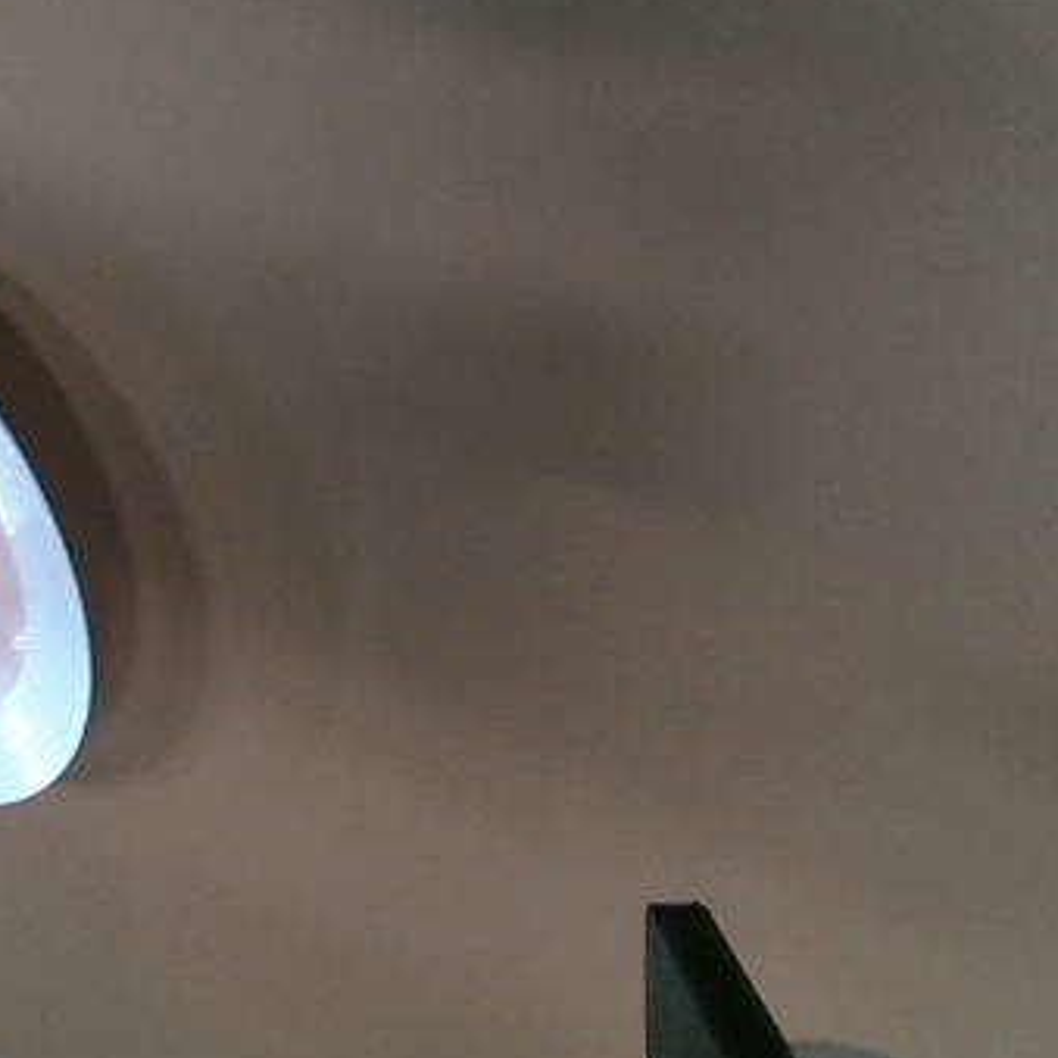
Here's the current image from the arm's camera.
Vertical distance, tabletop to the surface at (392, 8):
0 centimeters
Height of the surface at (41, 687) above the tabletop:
3 centimeters
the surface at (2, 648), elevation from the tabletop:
2 centimeters
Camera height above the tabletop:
24 centimeters
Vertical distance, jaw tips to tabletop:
14 centimeters
